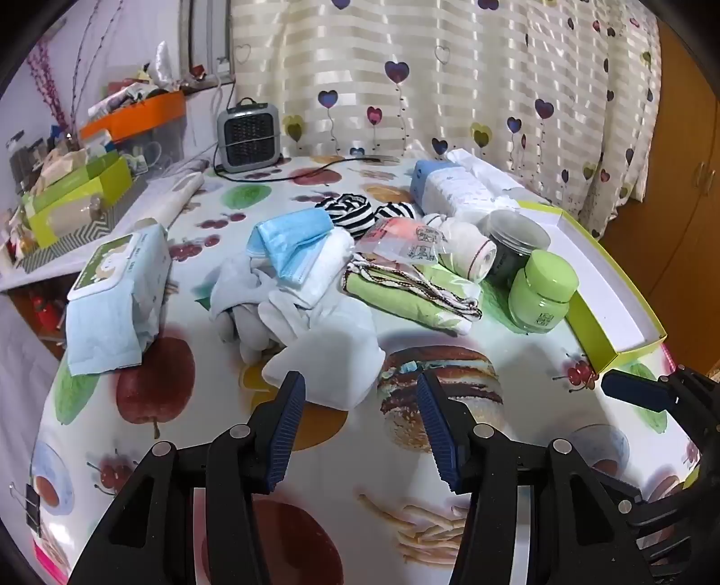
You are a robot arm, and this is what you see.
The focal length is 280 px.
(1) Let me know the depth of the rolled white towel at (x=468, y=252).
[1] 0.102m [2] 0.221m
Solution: 2
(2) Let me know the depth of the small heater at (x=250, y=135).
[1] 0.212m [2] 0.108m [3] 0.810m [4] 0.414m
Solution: 4
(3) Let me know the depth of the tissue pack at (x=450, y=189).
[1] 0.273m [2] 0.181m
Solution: 1
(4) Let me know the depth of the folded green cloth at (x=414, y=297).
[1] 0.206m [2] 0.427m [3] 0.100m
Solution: 1
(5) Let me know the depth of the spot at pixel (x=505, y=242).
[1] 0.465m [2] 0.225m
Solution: 2
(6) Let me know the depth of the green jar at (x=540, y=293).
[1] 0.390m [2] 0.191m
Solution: 2
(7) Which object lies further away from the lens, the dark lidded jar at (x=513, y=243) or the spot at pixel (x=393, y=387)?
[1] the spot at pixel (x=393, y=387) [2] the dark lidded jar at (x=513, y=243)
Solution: 2
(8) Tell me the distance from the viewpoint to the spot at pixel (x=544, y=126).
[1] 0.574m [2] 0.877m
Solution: 1
